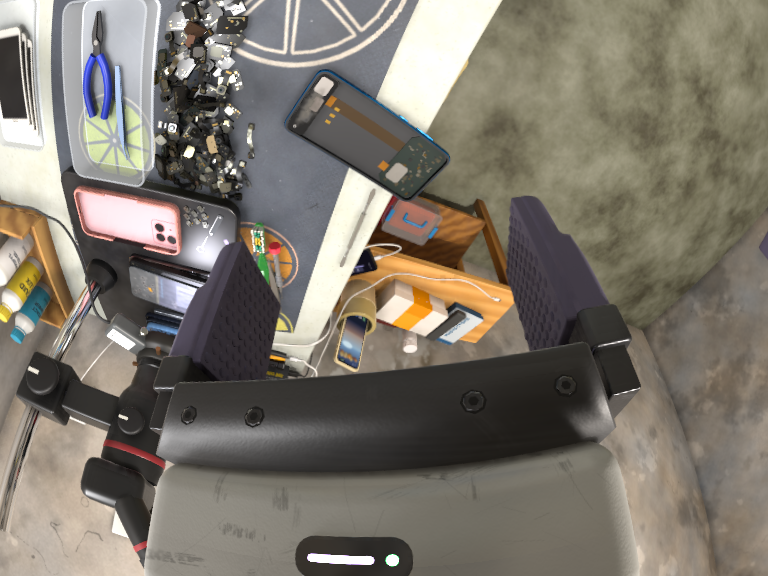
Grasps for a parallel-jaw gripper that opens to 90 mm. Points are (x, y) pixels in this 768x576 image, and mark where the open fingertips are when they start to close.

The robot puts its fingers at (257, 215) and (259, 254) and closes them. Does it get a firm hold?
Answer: Yes

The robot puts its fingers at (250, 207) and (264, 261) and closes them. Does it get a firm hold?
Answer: Yes

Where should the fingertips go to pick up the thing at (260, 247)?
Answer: [[258, 214], [260, 255]]

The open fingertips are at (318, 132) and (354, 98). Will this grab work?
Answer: No

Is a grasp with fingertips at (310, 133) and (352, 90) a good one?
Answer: No

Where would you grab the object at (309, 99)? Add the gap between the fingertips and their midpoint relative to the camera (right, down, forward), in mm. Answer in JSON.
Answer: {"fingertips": [[319, 153], [364, 82]], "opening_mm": 90, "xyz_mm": [-43, -165, 321]}

